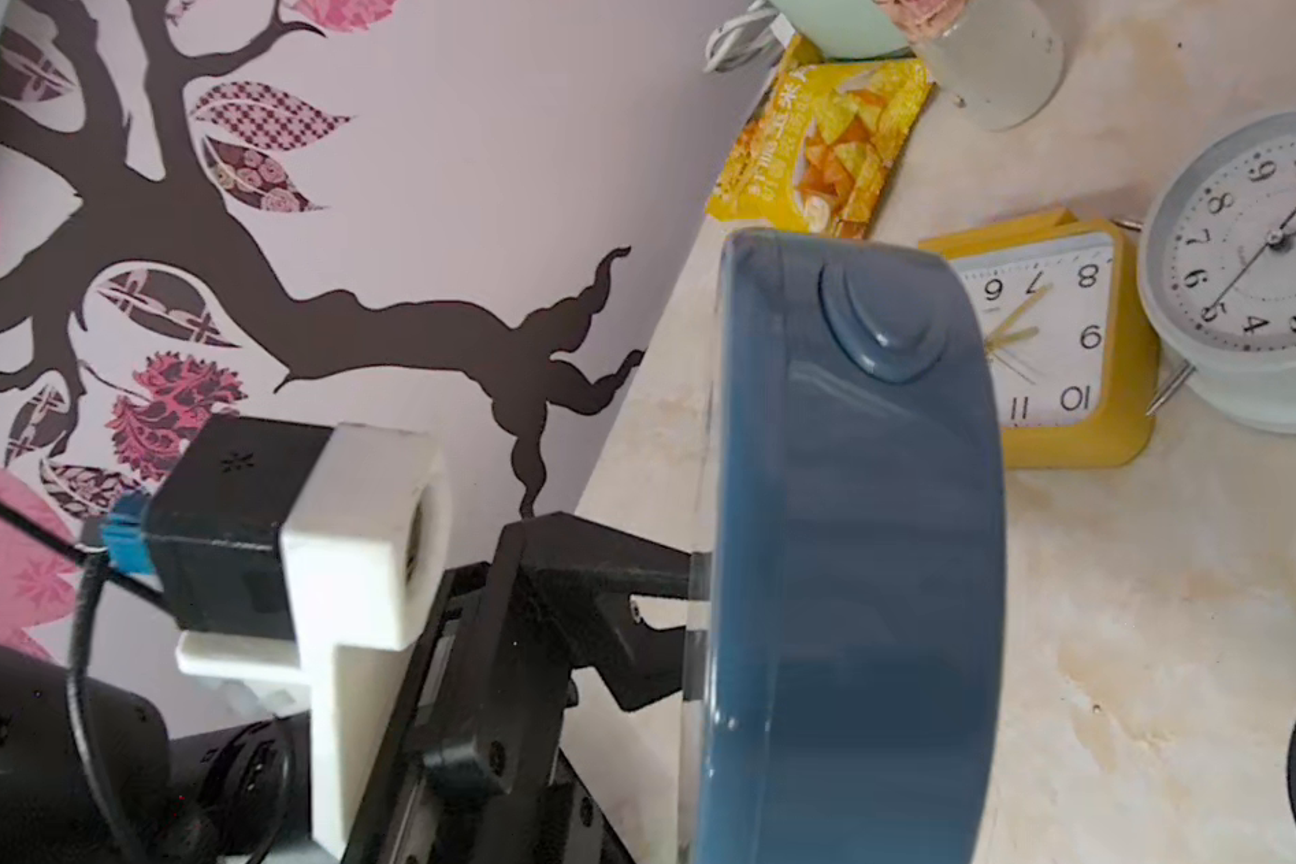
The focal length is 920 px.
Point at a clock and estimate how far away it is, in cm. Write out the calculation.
Location: (1047, 266)
Endpoints: (1019, 217), (1088, 466)
Apparent size = sqrt((1088 - 1019)^2 + (466 - 217)^2) = 258 px
Real size: about 11.8 cm
Depth = focal length * real size / apparent size = 920 * 11.8 / 258 = 42.1 cm
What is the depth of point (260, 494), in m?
0.168
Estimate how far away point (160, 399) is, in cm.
60.8
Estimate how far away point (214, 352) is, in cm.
61.7
